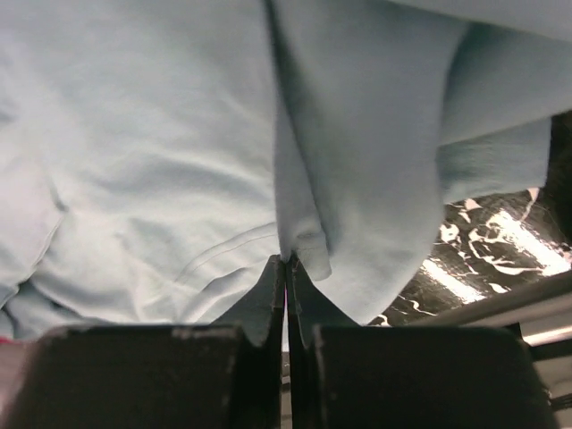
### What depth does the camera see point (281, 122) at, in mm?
148 mm

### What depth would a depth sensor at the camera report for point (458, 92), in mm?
110 mm

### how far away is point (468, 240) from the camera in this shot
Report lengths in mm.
172 mm

